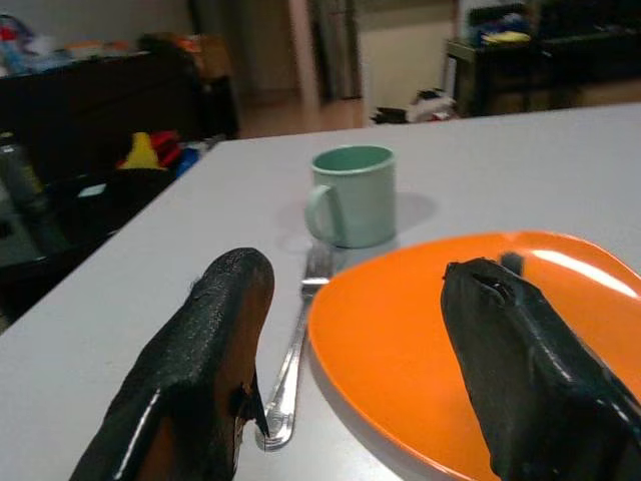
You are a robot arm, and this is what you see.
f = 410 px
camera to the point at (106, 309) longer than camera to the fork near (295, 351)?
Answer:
yep
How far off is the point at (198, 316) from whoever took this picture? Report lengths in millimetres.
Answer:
68 millimetres.
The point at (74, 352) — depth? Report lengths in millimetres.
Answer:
Close to 304 millimetres.
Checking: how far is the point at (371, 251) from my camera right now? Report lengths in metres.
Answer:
Approximately 0.379 metres.
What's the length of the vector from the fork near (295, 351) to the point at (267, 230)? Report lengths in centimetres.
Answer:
I get 19.5 centimetres.
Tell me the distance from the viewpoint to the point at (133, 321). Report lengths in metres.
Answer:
Close to 0.327 metres.
